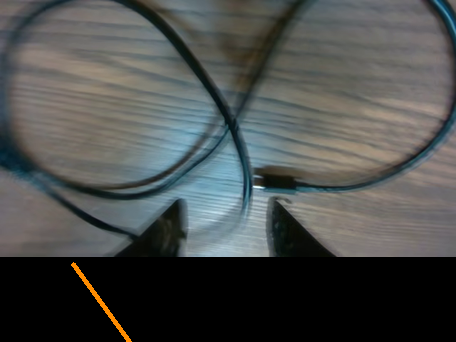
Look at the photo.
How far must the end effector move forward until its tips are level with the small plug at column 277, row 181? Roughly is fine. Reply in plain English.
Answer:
It's 0.06 m.
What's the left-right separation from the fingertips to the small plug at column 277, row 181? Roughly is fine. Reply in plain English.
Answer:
Close to 0.03 m to the right.
